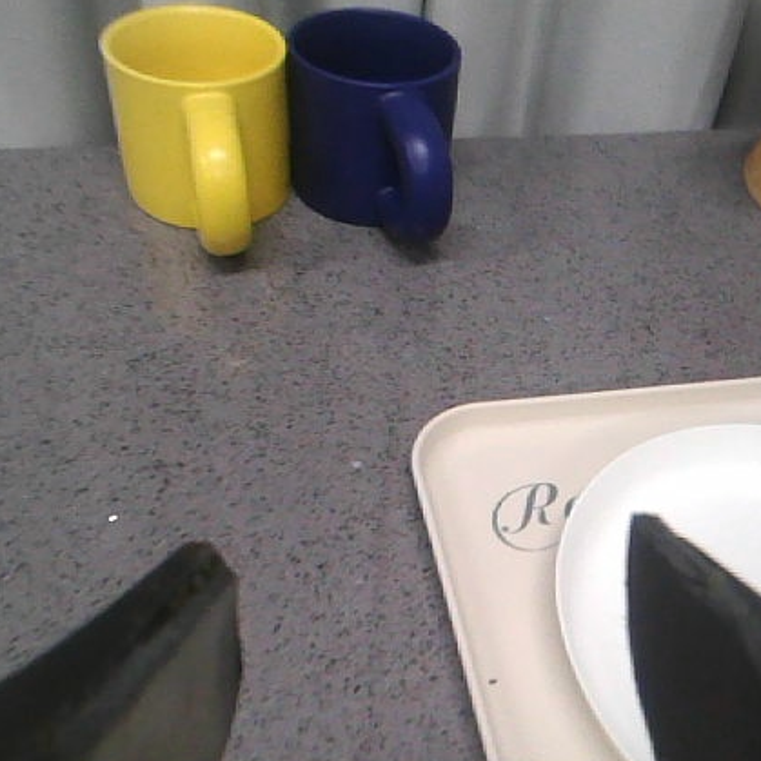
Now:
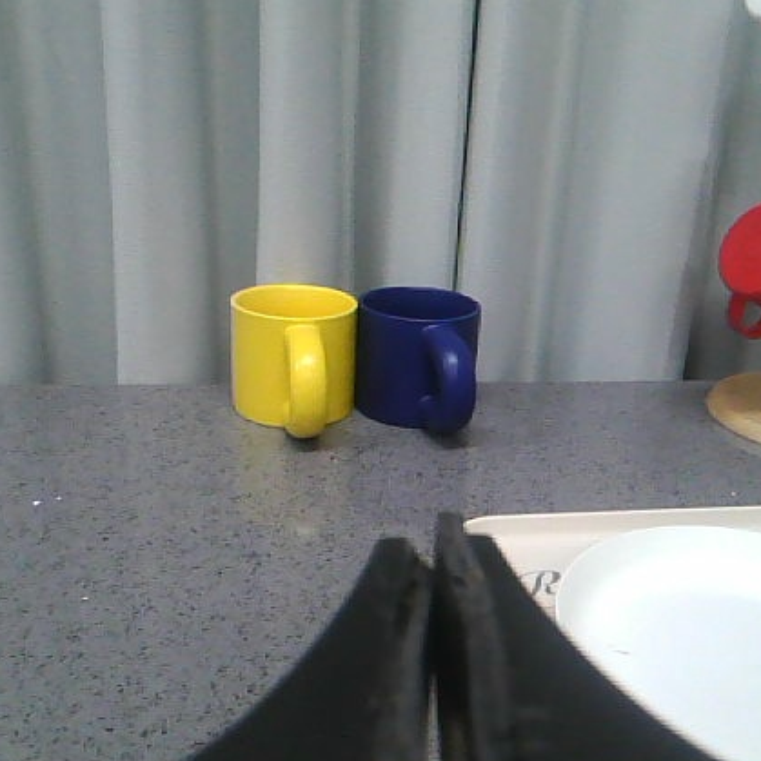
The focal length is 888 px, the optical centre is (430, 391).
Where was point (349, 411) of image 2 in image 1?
[285, 198]
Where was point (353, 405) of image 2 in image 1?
[290, 190]
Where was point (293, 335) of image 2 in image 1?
[194, 112]
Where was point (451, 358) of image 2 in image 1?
[418, 146]
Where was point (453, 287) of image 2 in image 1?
[420, 10]
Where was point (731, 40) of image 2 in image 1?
out of view
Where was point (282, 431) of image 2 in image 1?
[194, 238]
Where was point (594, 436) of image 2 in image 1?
[602, 235]
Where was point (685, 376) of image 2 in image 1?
[717, 122]
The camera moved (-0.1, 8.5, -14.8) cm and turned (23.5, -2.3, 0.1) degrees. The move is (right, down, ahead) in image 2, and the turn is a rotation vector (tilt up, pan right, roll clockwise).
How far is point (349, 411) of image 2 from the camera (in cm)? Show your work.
Same point in image 1: (285, 198)
Lens distortion: small
Without the rotation = (285, 198) rotated by (-23.5, 2.3, -0.1) degrees = (322, 568)
Shift in y = 568 - 411 = 157 px
Pixels from centre = 568 - 391 = 177 px
Depth = (focal length · move down - pixels from centre · move ahead) / shift = (888 · 8.5 - 177 · (-14.8)) / 157 = (7548 - (-2619.6)) / 157 = 10167.6 / 157 = 64.8 cm
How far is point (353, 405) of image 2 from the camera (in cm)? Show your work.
Same point in image 1: (290, 190)
Lens distortion: small
Without the rotation = (290, 190) rotated by (-23.5, 2.3, -0.1) degrees = (328, 560)
Shift in y = 560 - 405 = 155 px
Pixels from centre = 560 - 391 = 169 px
Depth = (focal length · move down - pixels from centre · move ahead) / shift = (888 · 8.5 - 169 · (-14.8)) / 155 = (7548 - (-2501.2)) / 155 = 10049.2 / 155 = 64.8 cm
